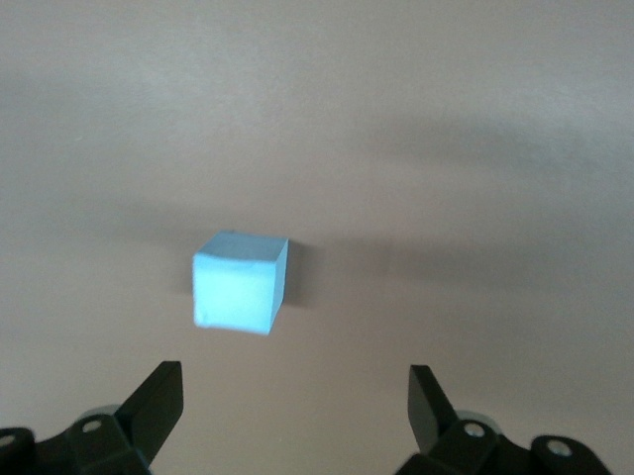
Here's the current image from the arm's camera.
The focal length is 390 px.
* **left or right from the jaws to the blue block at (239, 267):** left
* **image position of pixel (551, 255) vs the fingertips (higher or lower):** higher
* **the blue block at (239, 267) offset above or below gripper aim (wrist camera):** 34 mm up
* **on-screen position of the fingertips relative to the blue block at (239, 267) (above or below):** below
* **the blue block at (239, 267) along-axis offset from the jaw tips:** 115 mm
